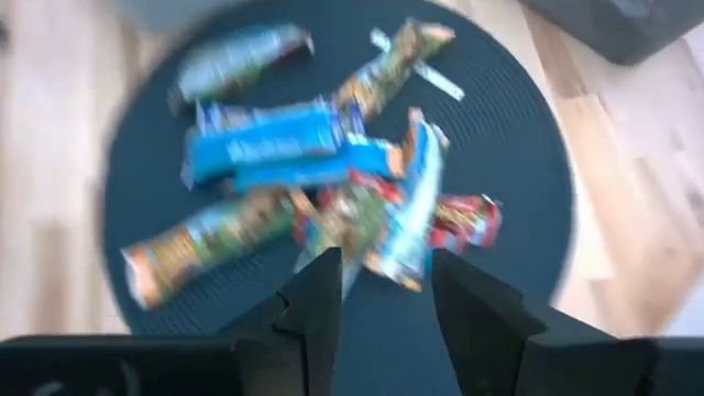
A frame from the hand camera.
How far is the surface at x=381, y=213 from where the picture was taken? The camera is 0.225 meters from the surface at x=381, y=213.
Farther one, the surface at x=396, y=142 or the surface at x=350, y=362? Farther: the surface at x=396, y=142
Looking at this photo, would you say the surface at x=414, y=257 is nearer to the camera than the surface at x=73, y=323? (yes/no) yes
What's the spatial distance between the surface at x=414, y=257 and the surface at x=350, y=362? My estimate is 0.091 meters.
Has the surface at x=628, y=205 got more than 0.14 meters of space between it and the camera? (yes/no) yes
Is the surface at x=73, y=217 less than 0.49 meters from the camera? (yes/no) yes
